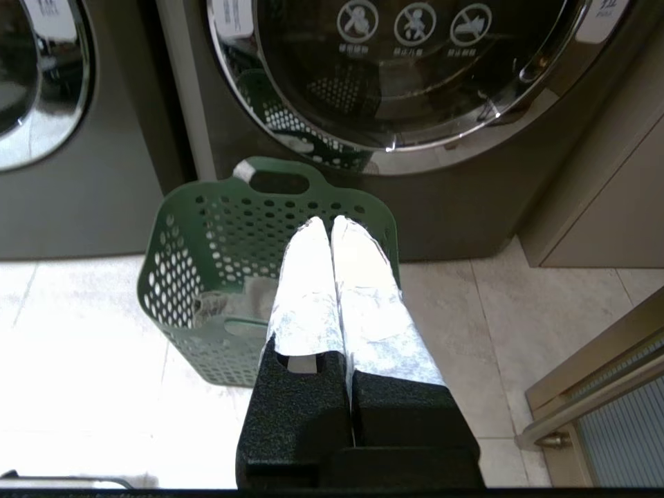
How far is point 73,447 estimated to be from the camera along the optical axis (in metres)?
0.78

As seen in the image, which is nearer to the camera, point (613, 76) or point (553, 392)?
point (613, 76)

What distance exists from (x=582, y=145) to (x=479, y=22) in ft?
1.29

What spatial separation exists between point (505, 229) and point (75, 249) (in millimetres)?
950

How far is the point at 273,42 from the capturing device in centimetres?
61.2

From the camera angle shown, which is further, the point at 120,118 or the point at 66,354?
the point at 66,354

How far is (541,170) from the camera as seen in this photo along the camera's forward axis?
86.4cm

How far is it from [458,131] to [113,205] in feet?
2.18

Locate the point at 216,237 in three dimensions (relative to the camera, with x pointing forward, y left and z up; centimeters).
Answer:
(85.8, 22.4, 2.2)

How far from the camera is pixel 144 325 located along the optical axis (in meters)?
0.93

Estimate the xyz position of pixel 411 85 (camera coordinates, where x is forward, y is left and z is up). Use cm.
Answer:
(69.3, -11.8, 24.7)

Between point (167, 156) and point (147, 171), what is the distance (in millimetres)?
48

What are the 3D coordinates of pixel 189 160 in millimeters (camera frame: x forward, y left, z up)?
(873, 283, 174)

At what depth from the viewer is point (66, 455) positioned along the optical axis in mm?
775

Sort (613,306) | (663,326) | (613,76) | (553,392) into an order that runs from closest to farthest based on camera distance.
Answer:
1. (663,326)
2. (613,76)
3. (553,392)
4. (613,306)

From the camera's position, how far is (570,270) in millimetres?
1110

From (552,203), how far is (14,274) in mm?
1206

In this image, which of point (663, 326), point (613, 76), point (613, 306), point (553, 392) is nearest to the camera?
point (663, 326)

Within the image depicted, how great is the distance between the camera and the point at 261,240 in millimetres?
870

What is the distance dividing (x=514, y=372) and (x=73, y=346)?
2.992 ft

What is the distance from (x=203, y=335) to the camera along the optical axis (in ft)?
2.10

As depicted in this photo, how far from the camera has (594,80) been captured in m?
0.71

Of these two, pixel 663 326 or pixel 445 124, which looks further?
pixel 445 124
